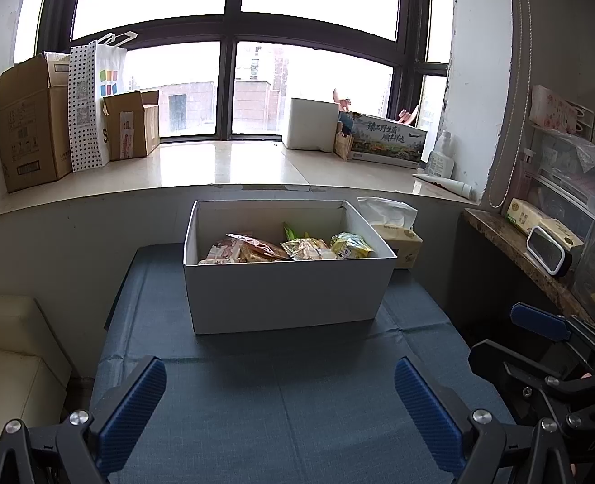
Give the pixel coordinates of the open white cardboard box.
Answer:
(287, 299)

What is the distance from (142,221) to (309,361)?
0.434m

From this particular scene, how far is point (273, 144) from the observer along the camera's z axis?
0.974 meters

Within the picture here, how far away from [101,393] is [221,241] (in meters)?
0.318

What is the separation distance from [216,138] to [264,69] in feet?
1.100

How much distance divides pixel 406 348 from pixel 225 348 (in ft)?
0.892

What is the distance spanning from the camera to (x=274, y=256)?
1.300ft

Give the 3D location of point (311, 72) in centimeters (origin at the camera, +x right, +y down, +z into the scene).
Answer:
(6.4, -68.4, 96.9)

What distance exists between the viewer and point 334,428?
0.869 feet

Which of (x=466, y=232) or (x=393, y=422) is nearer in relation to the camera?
(x=393, y=422)

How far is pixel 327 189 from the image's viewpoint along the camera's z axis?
59.4 centimetres

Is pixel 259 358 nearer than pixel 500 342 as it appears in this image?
Yes

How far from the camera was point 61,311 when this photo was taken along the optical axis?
1.812ft

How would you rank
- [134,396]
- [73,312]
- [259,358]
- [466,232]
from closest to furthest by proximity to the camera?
[134,396] < [259,358] < [73,312] < [466,232]

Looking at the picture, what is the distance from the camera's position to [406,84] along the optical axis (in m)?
1.001

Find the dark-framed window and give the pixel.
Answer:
(229,50)

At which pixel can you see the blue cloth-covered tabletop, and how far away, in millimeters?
(287,439), 247 millimeters

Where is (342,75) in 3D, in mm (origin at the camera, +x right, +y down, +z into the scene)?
(191, -697, 998)

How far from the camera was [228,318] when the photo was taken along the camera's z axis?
1.171 feet

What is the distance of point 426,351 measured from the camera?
38.0cm
